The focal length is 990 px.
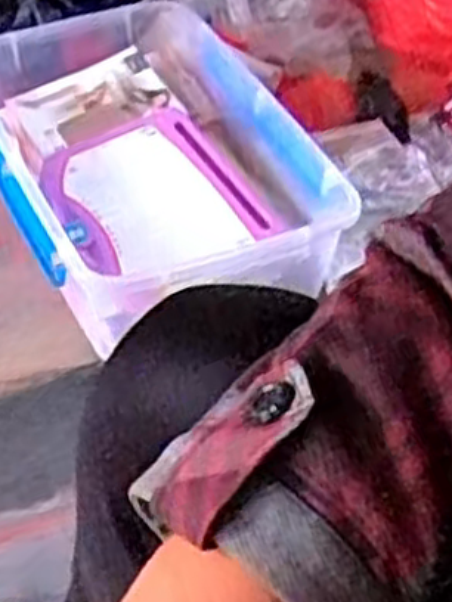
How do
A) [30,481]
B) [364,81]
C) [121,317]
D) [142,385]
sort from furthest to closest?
[364,81] > [30,481] > [121,317] > [142,385]

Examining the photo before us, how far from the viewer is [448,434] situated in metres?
0.346

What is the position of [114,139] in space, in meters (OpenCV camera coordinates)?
(-0.101, -0.146, 0.891)

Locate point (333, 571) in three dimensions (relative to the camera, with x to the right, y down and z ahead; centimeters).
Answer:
(3.3, 8.5, 31.5)

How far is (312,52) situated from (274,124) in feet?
0.749

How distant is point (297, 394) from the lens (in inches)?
13.32

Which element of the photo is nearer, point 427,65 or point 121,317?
point 121,317

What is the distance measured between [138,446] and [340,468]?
0.621 ft

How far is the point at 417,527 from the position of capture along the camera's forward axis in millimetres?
333

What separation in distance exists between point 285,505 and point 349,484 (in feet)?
0.074

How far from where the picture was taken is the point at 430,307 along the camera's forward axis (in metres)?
0.354

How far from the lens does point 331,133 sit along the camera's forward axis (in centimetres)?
93.8

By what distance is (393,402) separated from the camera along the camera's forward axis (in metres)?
0.340

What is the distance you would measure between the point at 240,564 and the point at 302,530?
23 mm

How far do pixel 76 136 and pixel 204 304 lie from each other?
477 millimetres

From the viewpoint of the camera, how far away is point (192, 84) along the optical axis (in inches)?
39.85

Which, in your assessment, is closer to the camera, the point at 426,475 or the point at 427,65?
the point at 426,475

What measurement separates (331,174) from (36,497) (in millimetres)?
390

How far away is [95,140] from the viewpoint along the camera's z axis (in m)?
0.892

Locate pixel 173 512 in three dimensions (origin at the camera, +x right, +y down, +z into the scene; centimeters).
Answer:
(-1.7, 7.0, 32.8)

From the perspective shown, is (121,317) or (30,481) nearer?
(121,317)

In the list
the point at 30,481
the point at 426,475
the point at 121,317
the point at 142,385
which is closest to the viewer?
the point at 426,475

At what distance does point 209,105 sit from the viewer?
0.977m
